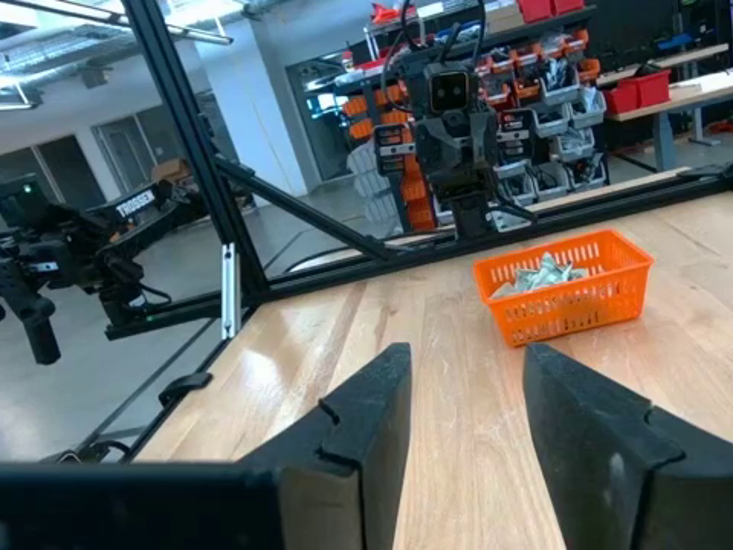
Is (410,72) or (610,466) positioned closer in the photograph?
(610,466)

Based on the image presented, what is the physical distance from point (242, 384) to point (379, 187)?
2.314 m

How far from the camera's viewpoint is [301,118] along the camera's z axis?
515.1 cm

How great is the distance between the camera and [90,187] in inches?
200.04

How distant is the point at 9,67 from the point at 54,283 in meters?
5.202

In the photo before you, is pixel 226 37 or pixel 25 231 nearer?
pixel 25 231

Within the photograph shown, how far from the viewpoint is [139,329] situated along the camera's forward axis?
0.853 m

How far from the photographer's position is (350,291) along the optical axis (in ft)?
2.423

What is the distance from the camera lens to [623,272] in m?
0.402

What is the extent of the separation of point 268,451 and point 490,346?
42.8 cm

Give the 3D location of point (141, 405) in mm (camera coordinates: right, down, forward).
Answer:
(-1126, 661, 2619)

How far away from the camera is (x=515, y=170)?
2190 millimetres

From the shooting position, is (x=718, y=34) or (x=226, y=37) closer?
(x=718, y=34)

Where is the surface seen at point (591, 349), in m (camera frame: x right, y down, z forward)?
(0.194, 0.064, 0.408)

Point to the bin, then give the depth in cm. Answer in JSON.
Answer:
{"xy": [567, 287], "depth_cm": 41.1}

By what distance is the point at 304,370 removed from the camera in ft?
1.788

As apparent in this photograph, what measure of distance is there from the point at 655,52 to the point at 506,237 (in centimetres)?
374.3

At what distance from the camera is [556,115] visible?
2075 mm
